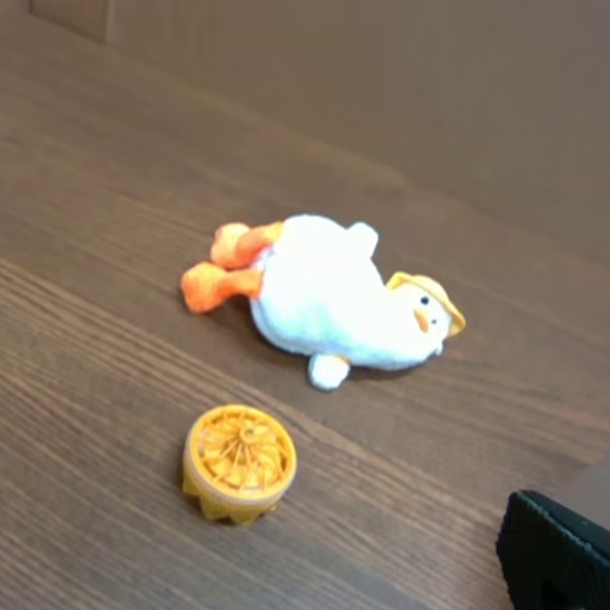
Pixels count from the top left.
Moving the duck toward the yellow round toy: up or down, as seen in the picture? -> Down.
For lining up with the duck, which lateral direction is correct for the gripper? -> Right.
The yellow round toy is where the duck has to end up. Which way does it move, left or right? -> Left.
Does a forward translation of 2.2 inches carry the gripper's fingertips past the point level with the yellow round toy? Return a boolean. -> False
